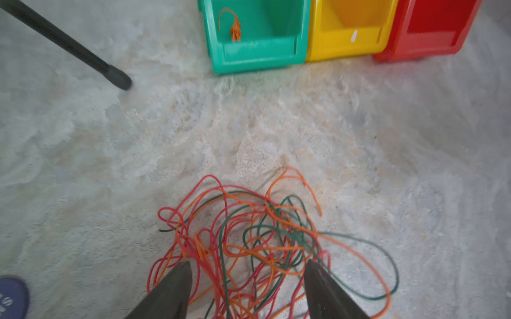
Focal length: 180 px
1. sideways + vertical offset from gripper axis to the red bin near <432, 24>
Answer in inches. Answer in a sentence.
In the gripper's frame, pointing the fingers straight at the red bin near <432, 24> calls for a shift of 11.3 inches to the right and 5.8 inches up.
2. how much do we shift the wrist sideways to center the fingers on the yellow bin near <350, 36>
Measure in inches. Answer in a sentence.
The lateral offset of the yellow bin near <350, 36> from the gripper fingertips is 5.2 inches to the right.
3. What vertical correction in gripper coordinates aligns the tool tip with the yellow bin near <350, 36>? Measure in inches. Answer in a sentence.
The up/down offset of the yellow bin near <350, 36> from the tool axis, in the gripper's own frame, is 5.0 inches up.
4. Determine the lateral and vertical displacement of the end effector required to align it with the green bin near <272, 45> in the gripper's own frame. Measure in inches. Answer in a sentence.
Depth aside, aligning with the green bin near <272, 45> needs a move of 1.1 inches to the right and 4.5 inches up.
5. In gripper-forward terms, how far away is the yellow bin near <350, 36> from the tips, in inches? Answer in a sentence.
In the pointing direction, the distance still to close between the jaws and the yellow bin near <350, 36> is 8.6 inches.
